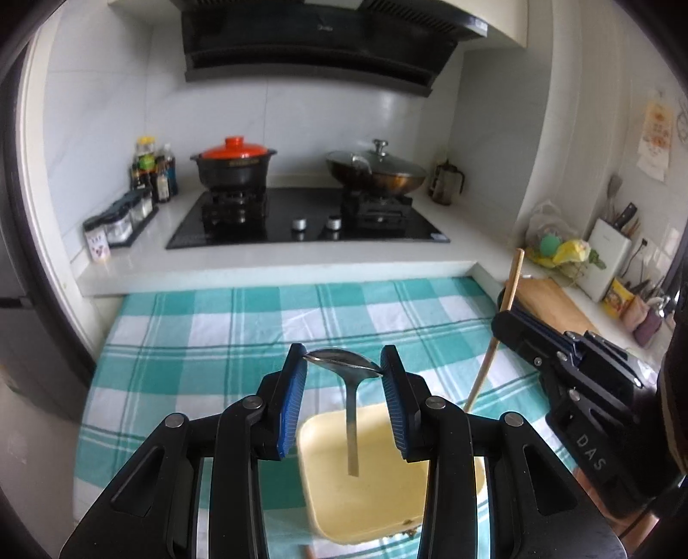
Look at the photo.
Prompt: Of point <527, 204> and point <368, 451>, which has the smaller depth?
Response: point <368, 451>

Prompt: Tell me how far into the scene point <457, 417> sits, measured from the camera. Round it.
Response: 0.07 m

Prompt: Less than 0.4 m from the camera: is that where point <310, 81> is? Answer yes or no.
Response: no

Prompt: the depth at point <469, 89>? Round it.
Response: 0.78 m

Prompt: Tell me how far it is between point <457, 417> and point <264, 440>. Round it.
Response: 0.06 m

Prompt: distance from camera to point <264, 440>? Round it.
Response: 0.06 m

